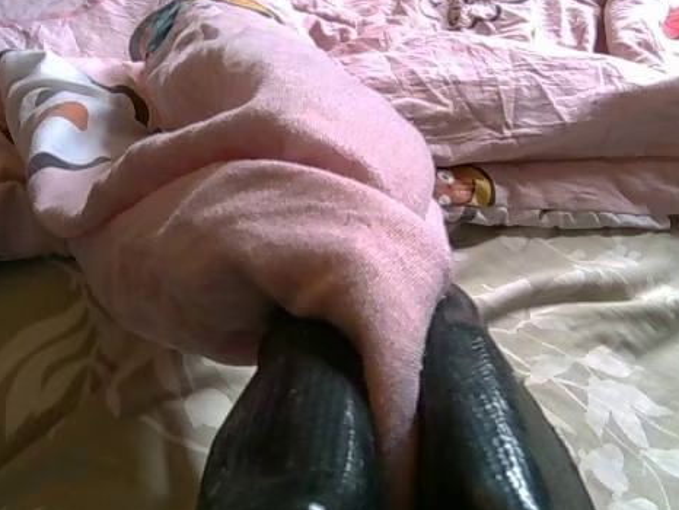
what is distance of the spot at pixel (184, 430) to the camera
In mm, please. 307 millimetres
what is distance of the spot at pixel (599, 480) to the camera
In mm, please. 328 millimetres
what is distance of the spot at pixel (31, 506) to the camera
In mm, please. 297 millimetres
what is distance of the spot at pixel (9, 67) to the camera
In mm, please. 343 millimetres
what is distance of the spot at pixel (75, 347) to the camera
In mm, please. 336 millimetres
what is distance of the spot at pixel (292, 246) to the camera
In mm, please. 69 millimetres
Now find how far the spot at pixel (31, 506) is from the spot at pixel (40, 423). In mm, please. 43 millimetres
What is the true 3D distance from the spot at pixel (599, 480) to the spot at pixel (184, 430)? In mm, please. 236 millimetres
